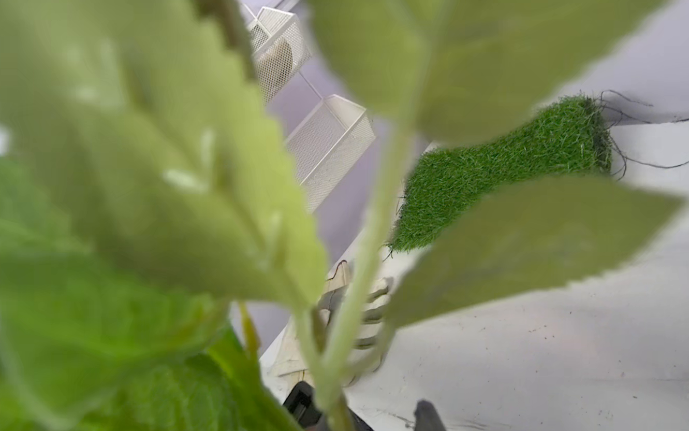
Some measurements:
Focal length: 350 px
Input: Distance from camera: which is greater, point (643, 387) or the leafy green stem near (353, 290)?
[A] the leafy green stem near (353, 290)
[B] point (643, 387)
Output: [B] point (643, 387)
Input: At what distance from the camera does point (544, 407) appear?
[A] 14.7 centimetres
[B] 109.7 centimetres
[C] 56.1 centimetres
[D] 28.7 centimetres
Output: [D] 28.7 centimetres
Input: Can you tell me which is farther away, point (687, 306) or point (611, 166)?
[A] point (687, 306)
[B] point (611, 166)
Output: [B] point (611, 166)
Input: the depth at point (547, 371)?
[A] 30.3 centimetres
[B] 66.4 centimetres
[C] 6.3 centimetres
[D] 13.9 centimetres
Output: [A] 30.3 centimetres
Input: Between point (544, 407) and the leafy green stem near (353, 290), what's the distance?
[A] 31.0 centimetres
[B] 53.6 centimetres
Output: [A] 31.0 centimetres
